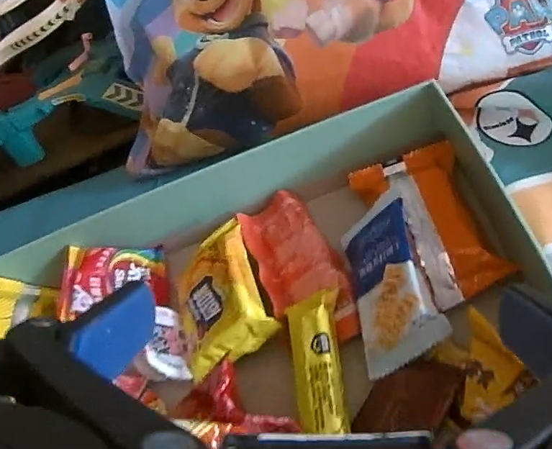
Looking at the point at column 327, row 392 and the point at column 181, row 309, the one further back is the point at column 181, row 309.
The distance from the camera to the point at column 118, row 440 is 0.060 m.
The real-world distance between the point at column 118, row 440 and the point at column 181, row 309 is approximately 0.272 m.
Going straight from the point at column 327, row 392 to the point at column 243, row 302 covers 0.072 m.
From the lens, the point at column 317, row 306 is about 0.283 m away.
